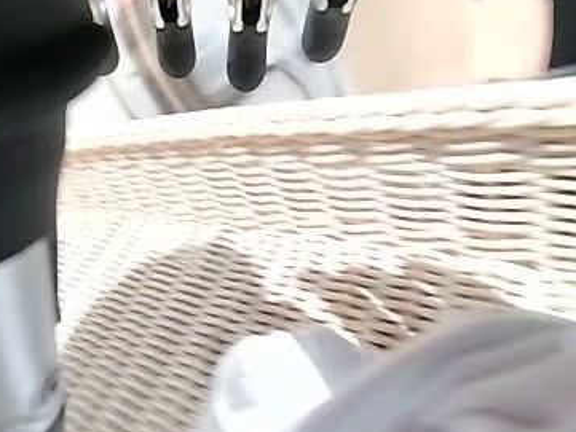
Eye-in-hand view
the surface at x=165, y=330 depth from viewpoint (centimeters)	26
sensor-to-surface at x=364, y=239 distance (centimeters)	26
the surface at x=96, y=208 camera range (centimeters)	35
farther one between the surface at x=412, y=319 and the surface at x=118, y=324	surface at x=118, y=324
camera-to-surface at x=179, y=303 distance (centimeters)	27
